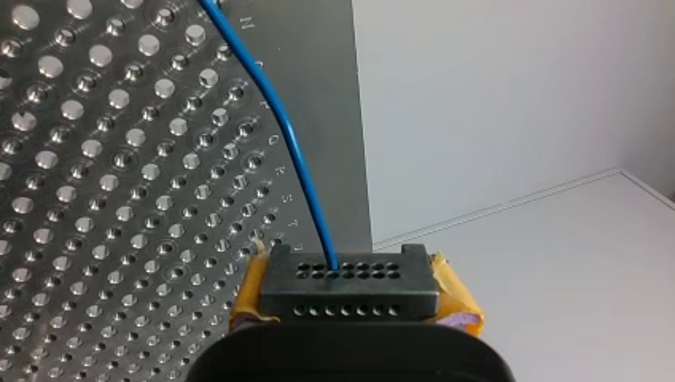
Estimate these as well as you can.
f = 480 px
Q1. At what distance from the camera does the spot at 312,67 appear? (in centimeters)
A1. 23.5 cm.

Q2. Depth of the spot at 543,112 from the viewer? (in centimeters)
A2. 122.1 cm.

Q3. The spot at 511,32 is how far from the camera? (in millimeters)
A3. 1062 mm.

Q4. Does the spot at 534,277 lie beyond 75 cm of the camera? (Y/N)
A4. Y.

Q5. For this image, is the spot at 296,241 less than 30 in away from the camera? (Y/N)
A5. Y.

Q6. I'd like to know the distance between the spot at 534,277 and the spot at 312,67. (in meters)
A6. 1.051 m.

